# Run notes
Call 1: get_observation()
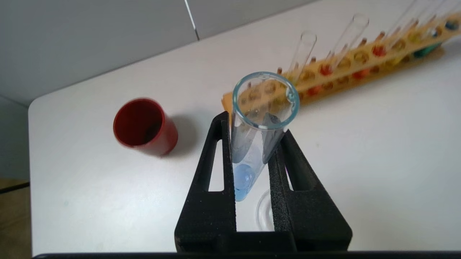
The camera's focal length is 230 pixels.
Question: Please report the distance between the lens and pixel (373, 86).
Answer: 43.0 centimeters.

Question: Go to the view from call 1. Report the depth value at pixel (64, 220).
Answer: 40.7 centimeters.

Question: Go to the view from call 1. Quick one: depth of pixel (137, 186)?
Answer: 41.3 centimeters.

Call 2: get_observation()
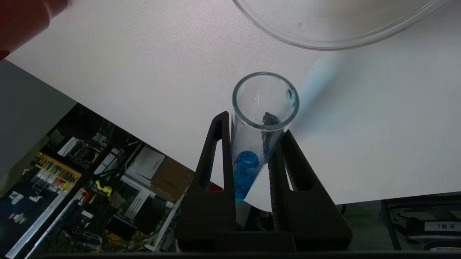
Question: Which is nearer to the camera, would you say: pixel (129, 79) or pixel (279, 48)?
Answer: Pixel (279, 48).

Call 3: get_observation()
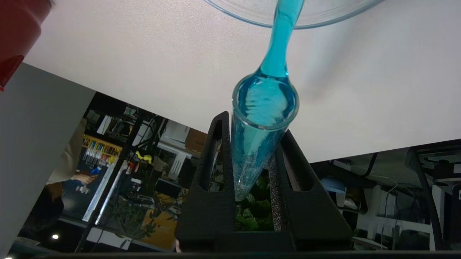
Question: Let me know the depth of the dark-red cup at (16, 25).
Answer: 18.5 centimeters.

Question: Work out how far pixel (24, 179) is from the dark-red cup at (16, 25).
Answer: 64.0 centimeters.

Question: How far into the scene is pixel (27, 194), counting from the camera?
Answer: 68.0 centimeters.

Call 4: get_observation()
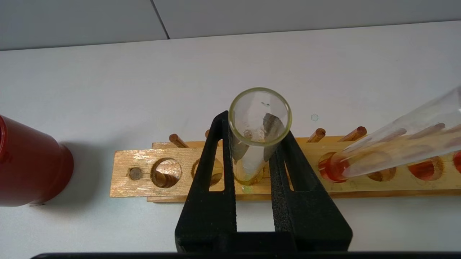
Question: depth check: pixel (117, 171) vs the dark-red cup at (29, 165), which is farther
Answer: The dark-red cup at (29, 165).

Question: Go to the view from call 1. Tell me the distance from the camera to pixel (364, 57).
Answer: 35.7 centimeters.

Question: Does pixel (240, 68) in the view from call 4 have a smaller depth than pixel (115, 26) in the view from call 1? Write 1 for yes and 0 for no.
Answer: 1

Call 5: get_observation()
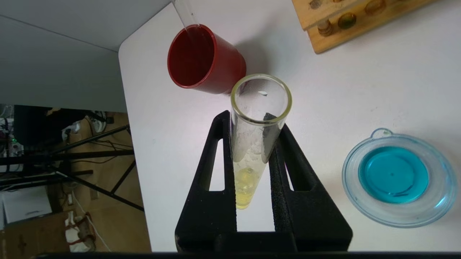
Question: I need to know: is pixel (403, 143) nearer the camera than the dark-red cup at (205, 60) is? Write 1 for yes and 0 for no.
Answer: 1

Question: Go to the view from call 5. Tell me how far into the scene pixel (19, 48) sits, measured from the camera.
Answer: 46.4 centimeters.

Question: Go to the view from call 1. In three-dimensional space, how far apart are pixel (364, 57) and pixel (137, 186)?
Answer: 43.2 centimeters.

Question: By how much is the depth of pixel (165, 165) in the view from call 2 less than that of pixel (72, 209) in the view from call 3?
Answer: 57.4 centimeters.

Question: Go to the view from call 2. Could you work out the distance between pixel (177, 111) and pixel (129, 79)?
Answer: 6.9 centimeters.

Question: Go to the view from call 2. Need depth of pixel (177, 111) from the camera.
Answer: 29.6 centimeters.

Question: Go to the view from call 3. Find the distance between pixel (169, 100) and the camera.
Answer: 35.6 centimeters.

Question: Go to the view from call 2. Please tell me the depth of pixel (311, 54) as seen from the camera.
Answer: 15.4 centimeters.

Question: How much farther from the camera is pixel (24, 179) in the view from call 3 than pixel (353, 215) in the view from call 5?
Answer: 36.4 centimeters.

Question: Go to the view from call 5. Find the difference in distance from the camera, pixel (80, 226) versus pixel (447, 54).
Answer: 172.9 centimeters.

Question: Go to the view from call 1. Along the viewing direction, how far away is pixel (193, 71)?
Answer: 47.8 centimeters.

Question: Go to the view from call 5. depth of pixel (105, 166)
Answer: 189.3 centimeters.

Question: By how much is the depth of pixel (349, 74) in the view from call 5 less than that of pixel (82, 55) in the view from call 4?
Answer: 5.3 centimeters.

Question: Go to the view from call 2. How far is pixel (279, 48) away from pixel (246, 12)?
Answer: 6.3 centimeters.

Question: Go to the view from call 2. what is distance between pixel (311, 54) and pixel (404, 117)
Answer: 7.9 centimeters.

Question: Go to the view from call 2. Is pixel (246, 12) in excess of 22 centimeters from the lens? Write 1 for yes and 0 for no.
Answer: 0

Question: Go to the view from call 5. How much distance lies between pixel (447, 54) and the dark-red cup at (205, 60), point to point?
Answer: 29.3 centimeters.

